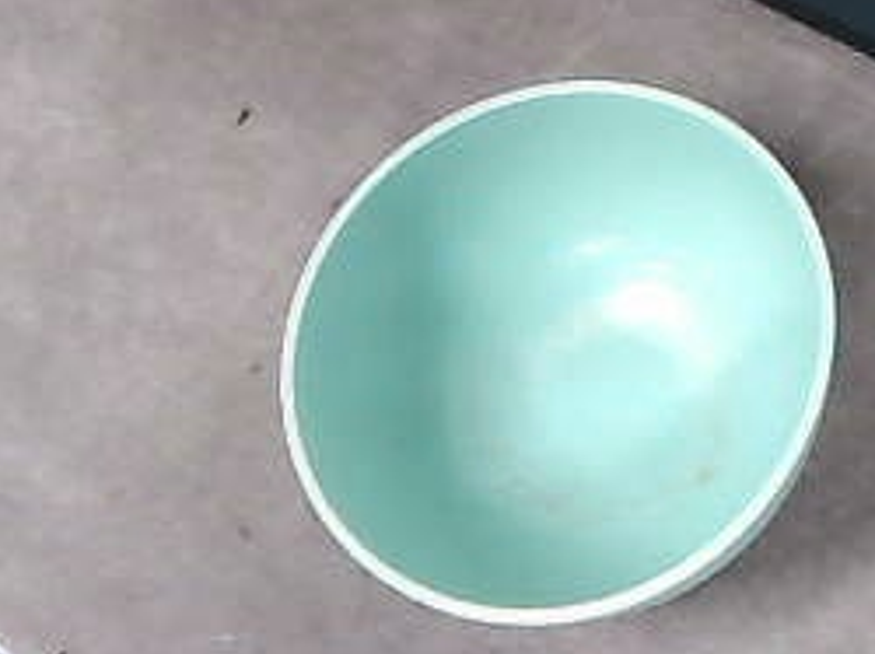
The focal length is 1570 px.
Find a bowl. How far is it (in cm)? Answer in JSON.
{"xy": [561, 327], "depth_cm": 38.1}
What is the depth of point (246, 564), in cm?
39.4
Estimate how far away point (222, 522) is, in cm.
40.0
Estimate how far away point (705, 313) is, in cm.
36.3
